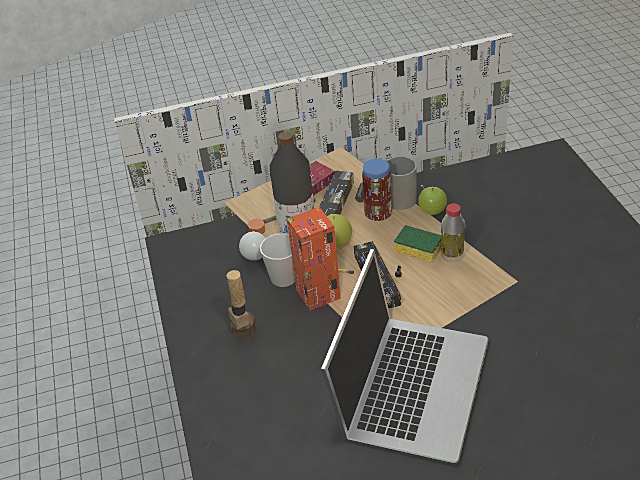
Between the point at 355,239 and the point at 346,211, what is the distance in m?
0.107

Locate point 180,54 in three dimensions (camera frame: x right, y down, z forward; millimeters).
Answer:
(-693, -922, 4372)

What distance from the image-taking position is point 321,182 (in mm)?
2204

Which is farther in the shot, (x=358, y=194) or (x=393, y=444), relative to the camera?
(x=358, y=194)

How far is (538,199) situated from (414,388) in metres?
0.665

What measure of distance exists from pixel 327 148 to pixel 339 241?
0.605 metres

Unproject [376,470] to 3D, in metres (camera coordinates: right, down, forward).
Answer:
(0.102, 0.418, 1.594)

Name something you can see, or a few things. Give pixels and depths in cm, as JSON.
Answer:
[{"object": "jar", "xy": [377, 189], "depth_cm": 204.1}, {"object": "laptop", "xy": [401, 377], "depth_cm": 173.2}]

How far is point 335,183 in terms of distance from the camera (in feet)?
7.146

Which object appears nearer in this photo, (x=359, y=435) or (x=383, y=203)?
(x=359, y=435)

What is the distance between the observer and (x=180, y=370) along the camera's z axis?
5.935ft

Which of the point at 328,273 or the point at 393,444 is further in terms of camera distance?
the point at 328,273

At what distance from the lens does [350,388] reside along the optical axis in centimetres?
164.0

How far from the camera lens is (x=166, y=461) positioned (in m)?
2.568

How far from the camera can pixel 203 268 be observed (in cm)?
203.6

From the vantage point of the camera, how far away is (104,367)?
9.385ft

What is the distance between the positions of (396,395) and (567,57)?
280.9 centimetres

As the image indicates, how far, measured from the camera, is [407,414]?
1666 mm
